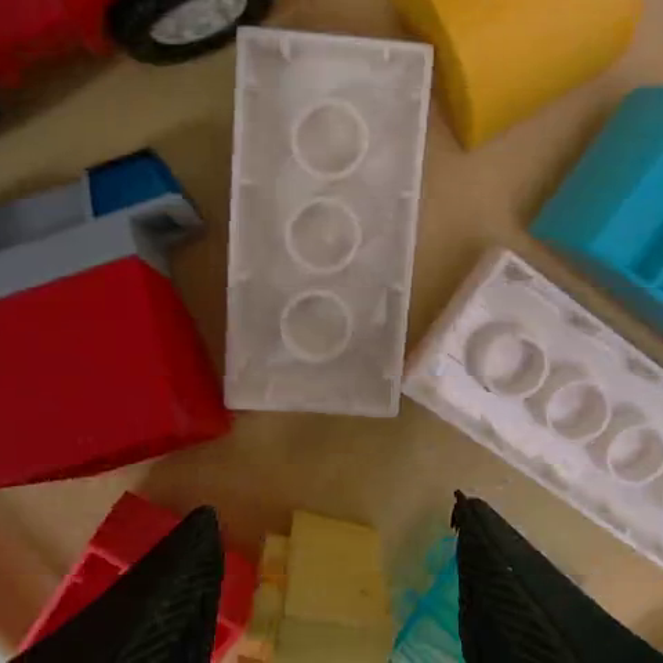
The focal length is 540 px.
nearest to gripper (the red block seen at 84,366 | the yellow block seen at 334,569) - the yellow block
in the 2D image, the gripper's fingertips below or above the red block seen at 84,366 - below
